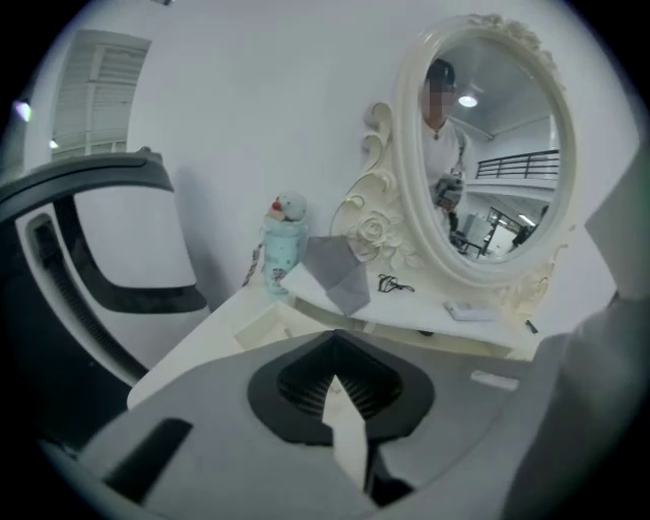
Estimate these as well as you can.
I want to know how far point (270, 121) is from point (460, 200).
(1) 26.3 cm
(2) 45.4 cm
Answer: 2
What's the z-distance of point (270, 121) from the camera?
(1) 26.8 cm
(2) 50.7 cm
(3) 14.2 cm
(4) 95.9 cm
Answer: 1
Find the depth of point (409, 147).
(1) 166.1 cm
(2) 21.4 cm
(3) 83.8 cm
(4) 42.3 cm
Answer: 2
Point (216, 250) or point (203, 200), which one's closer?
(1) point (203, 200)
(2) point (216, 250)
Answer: 1
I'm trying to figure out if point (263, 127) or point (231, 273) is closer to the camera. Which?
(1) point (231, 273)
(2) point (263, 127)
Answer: 2
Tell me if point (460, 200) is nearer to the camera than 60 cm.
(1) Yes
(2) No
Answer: 1
